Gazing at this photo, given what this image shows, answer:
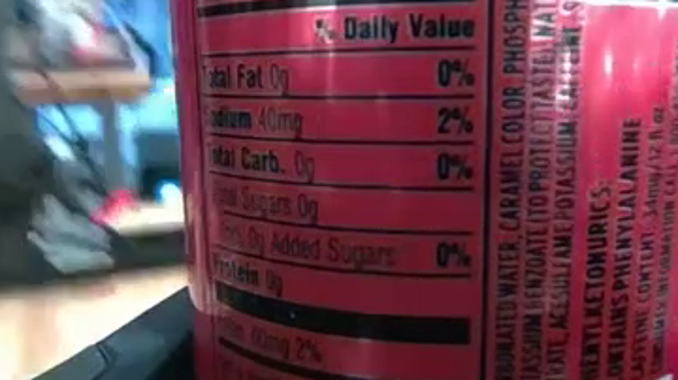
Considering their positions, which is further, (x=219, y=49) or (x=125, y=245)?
(x=125, y=245)

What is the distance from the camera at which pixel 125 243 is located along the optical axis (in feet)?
2.237

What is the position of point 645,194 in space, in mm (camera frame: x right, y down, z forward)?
(32, 0, 62)

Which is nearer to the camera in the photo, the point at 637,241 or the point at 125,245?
the point at 637,241

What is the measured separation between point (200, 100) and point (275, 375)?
0.032 metres

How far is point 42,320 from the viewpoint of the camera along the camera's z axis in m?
0.578

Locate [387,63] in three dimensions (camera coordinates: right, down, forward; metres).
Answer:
(0.005, -0.012, 0.058)

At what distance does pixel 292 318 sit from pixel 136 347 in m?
0.023

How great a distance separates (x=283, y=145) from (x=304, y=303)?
0.054 feet

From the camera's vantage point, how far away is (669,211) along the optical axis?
0.063m

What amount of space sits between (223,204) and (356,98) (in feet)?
0.067

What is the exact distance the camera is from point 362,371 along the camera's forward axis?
0.206 ft

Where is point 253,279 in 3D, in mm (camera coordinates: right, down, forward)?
(-9, 10, 68)

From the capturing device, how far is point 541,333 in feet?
0.199

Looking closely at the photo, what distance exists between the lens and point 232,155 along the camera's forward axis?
6.7 centimetres

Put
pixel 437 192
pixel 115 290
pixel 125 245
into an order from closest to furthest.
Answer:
pixel 437 192, pixel 115 290, pixel 125 245

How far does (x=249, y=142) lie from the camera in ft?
0.215

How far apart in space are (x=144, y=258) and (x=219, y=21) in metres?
0.640

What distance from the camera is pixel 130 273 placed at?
65.7 cm

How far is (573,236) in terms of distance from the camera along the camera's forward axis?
6.0cm

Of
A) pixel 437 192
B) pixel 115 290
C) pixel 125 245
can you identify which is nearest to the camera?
pixel 437 192
